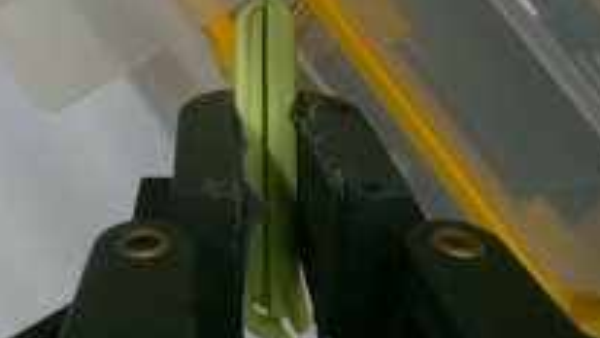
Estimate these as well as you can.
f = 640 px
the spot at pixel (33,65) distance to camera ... 13 cm.
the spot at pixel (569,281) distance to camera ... 19 cm.
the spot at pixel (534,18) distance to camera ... 13 cm.
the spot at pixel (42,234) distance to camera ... 28 cm.
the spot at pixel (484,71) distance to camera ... 17 cm.
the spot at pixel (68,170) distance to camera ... 28 cm.
